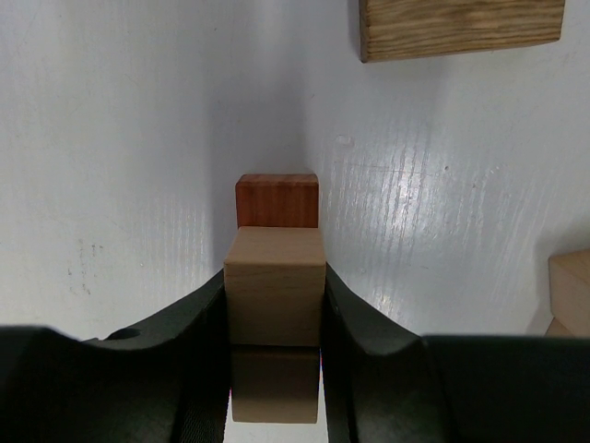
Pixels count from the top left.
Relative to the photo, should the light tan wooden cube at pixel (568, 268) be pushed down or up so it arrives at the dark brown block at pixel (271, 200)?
Up
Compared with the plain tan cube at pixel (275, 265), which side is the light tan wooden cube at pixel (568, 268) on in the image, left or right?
Right
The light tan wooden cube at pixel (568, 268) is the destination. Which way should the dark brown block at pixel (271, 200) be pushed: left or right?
Right
